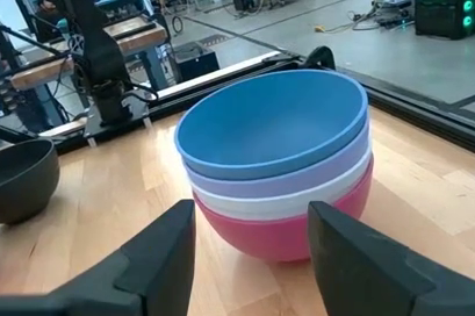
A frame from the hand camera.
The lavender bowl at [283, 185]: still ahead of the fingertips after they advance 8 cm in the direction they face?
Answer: Yes.
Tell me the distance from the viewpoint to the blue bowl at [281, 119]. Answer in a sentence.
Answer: In camera coordinates, the blue bowl at [281, 119] has a depth of 37.0 cm.
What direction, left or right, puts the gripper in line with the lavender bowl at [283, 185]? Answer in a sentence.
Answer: Relative to the end effector, the lavender bowl at [283, 185] falls on the right.
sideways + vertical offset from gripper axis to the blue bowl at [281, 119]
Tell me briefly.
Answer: Go 4.9 cm to the right and 4.0 cm down.
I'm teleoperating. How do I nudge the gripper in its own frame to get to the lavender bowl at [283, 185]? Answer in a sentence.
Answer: It's 2.9 cm to the right, 4.6 cm down and 12.3 cm forward in the gripper's frame.
